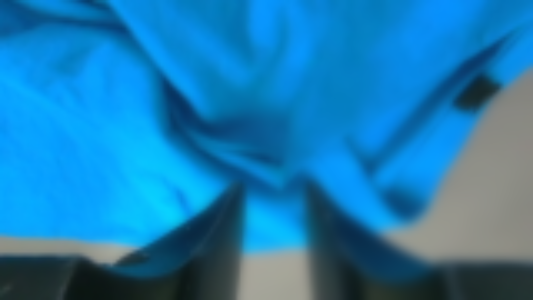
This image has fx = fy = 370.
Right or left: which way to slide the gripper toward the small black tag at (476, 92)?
Right
